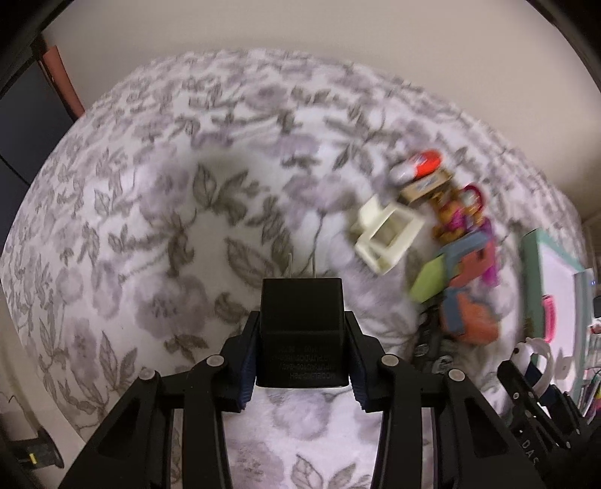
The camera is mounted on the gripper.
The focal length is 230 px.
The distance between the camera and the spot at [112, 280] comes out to 168 millimeters.
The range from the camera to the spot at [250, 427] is 136 millimeters.
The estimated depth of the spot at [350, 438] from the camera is 135 millimeters.
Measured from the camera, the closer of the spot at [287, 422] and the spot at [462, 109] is the spot at [287, 422].
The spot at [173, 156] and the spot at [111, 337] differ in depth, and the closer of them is the spot at [111, 337].
